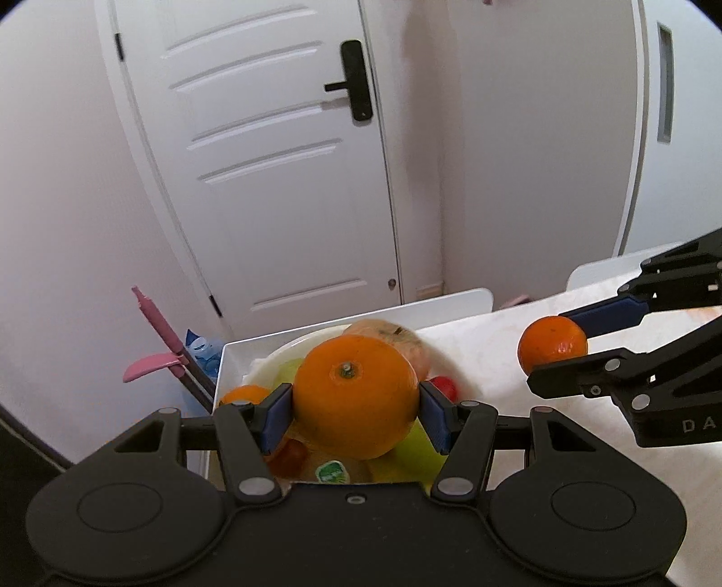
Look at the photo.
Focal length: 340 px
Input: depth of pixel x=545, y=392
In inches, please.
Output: 5.2
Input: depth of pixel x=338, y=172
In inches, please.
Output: 41.7
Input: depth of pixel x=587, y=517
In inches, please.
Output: 1.7
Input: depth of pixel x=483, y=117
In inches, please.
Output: 27.2
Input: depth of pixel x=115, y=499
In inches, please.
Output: 1.8
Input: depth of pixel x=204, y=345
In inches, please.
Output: 31.4
